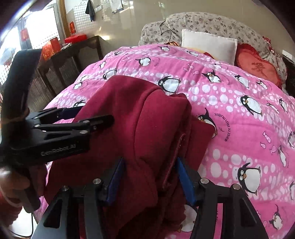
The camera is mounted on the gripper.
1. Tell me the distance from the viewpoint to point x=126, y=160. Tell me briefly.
Point x=126, y=160 is at a depth of 0.107m.
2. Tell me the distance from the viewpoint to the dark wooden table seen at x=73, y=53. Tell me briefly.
The dark wooden table seen at x=73, y=53 is at a depth of 1.055m.
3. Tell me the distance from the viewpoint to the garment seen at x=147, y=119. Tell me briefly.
The garment seen at x=147, y=119 is at a depth of 0.121m.
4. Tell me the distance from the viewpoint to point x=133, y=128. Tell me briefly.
Point x=133, y=128 is at a depth of 0.125m.
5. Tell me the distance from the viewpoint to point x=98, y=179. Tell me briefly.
Point x=98, y=179 is at a depth of 0.073m.
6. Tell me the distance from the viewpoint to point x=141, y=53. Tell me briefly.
Point x=141, y=53 is at a depth of 0.308m.
